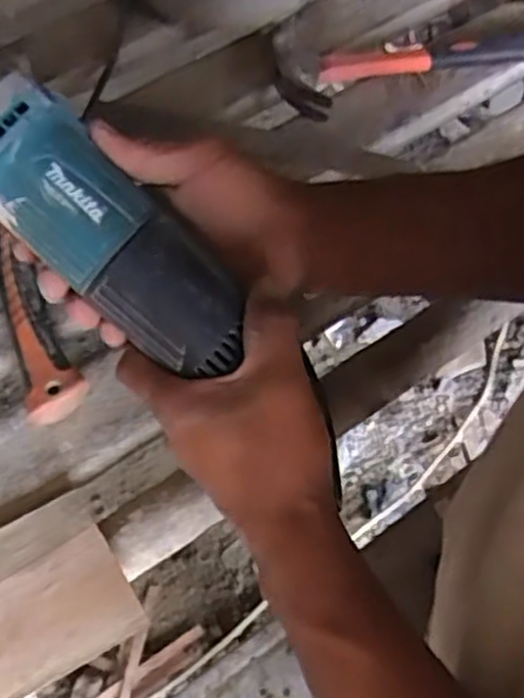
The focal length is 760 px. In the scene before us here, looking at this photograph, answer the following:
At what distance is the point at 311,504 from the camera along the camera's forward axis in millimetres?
356

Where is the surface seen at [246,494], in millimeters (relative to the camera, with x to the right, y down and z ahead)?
(-9, 71, 362)

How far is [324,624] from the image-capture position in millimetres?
331

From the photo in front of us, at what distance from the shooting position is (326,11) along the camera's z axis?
0.713m

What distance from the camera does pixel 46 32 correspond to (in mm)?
662

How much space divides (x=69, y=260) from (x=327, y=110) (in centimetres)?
34.8

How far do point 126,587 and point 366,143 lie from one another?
401 mm

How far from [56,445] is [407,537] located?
0.857 ft

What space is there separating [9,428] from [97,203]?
198mm

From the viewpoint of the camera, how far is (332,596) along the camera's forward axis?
0.335 meters

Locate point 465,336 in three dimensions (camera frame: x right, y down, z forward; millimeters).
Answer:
(142, -7, 579)

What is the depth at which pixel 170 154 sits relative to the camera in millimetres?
391

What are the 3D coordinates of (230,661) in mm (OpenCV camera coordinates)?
(-23, 212, 502)

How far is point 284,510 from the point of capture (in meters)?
0.354

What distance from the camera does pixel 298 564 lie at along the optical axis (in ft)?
1.129

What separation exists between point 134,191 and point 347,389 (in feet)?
0.729

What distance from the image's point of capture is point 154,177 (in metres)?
0.398

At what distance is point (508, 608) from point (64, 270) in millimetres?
259
